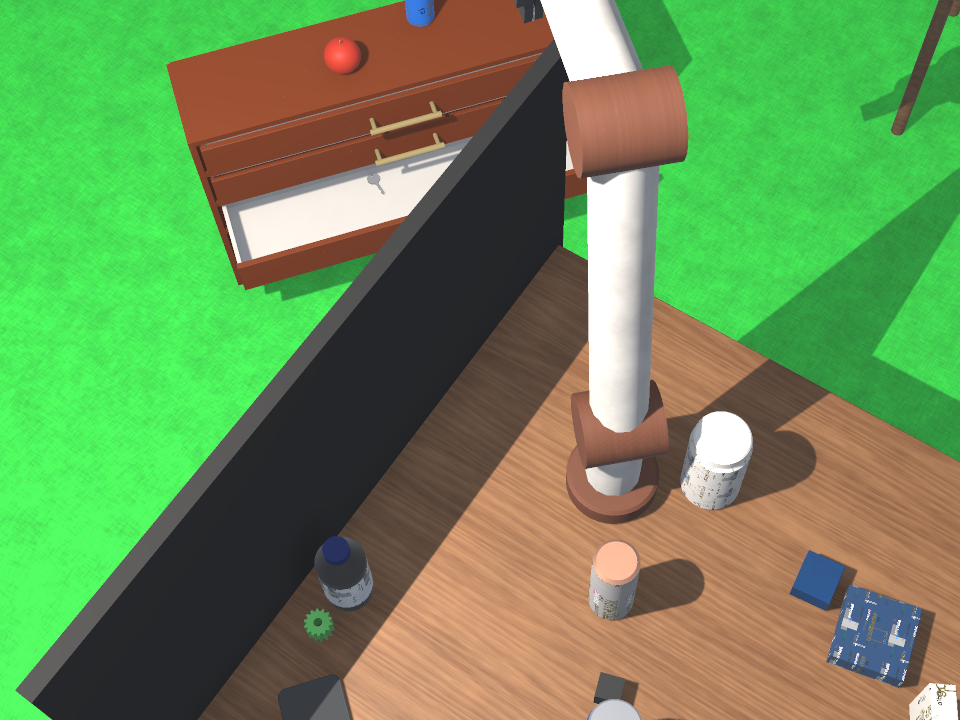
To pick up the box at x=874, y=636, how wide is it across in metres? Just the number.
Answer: 0.09
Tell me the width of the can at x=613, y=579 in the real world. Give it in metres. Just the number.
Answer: 0.05
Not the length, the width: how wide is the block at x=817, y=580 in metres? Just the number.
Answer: 0.04
